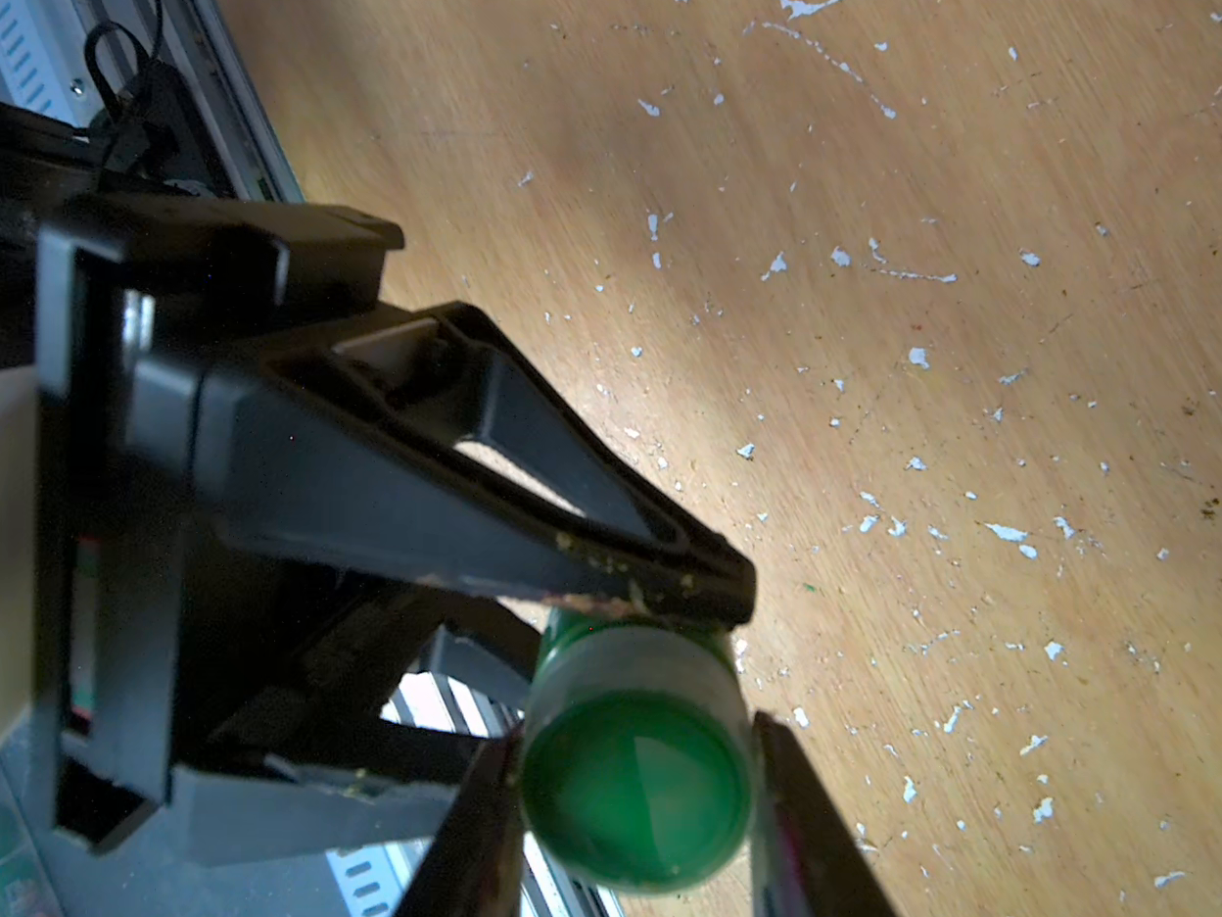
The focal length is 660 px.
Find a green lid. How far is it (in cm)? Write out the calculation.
Position in the image: (633, 780)
Edges: (521, 791), (751, 791)
Apparent size = 751 − 521 = 230 px
Real size ≈ 2.9 cm
Depth = focal length × real size / apparent size = 660 × 2.9 / 230 = 8.3 cm
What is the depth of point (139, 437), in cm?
8.6
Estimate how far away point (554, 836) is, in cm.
8.4
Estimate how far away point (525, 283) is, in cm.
31.6
